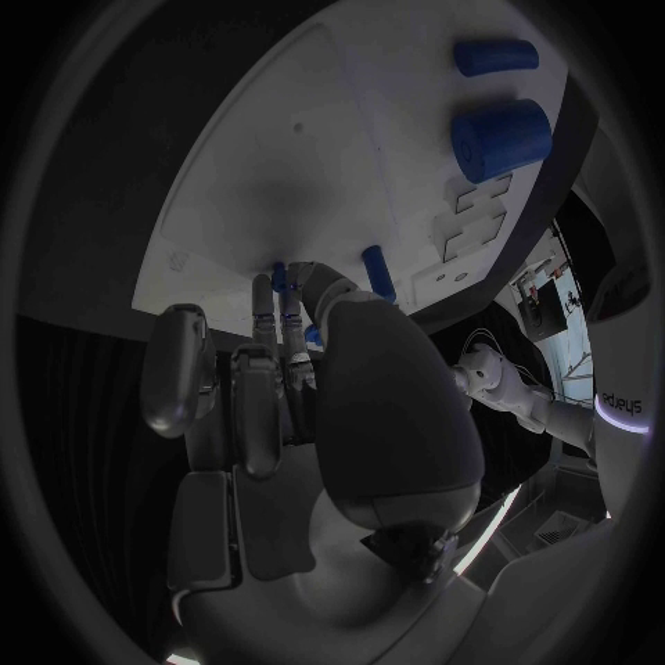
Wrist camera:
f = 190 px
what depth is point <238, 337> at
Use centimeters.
About 24.5 cm.

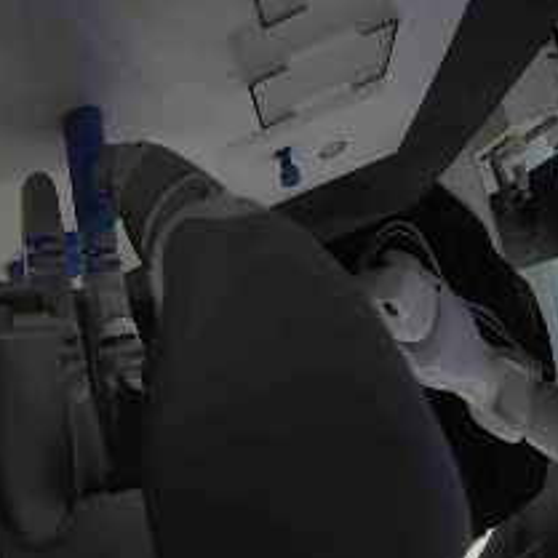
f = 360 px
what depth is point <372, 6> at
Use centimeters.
About 12.6 cm.

